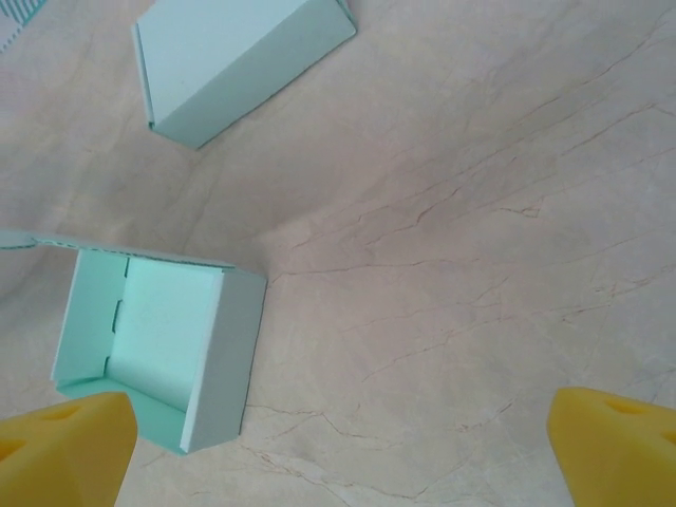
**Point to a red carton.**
Not in view

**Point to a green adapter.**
Not visible

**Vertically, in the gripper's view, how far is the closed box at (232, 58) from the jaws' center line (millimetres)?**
69 mm up

